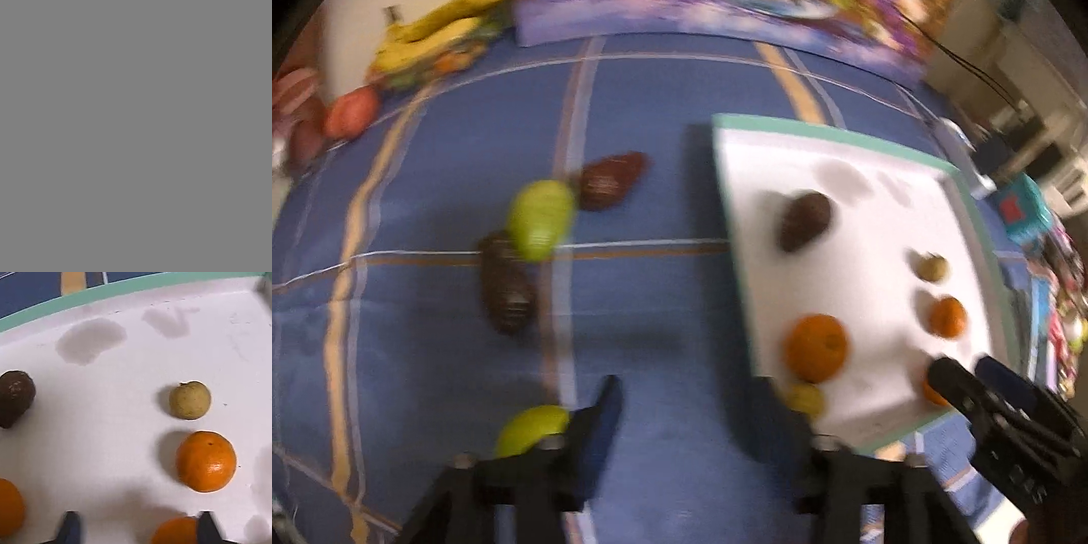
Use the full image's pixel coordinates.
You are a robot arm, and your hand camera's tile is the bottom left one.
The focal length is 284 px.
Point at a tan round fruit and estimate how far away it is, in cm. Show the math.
Location: (189, 400)
Edge pixels: (168, 400), (211, 400)
Size in pixels = 211 - 168 = 43 px
Real size ≈ 2.7 cm
Distance = focal length * real size / size in pixels = 284 * 2.7 / 43 = 17.8 cm
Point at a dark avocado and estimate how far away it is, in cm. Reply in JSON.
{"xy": [12, 404], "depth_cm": 18.8}
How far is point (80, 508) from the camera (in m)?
0.179
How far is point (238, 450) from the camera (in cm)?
17.7
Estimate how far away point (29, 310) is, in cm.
21.8
